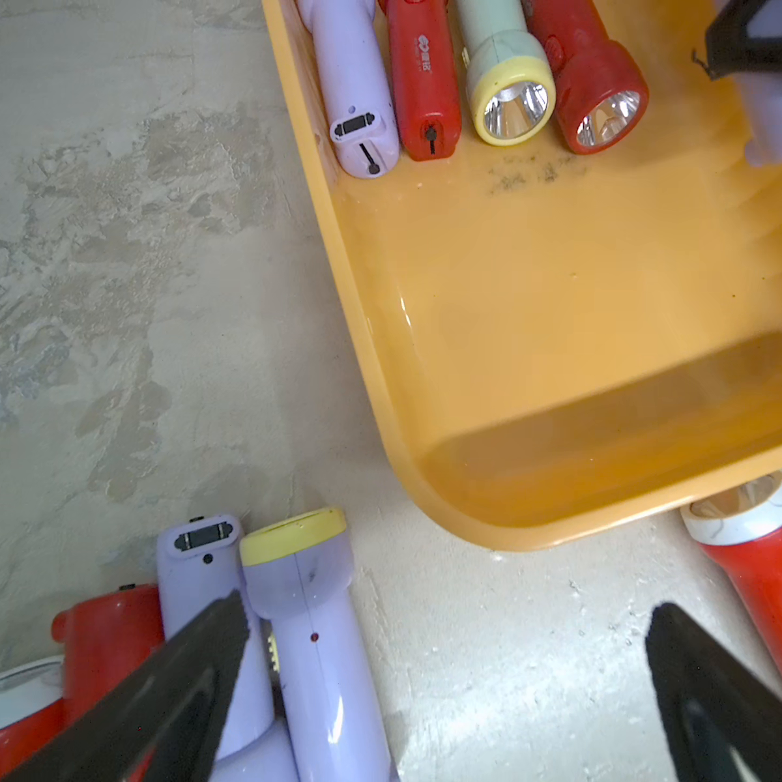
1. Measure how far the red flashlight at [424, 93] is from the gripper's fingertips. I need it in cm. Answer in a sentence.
Measured at the fingertips, my distance to the red flashlight at [424, 93] is 23.2 cm.
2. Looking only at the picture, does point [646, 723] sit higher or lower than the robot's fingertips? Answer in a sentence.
In the picture, point [646, 723] appears lower than the robot's fingertips.
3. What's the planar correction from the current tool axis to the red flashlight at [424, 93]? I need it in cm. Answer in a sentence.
To center the red flashlight at [424, 93] on the tool axis, the gripper moves 1.5 cm left and 11.0 cm up.
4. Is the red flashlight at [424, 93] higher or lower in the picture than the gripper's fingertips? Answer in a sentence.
The red flashlight at [424, 93] is higher in the picture.
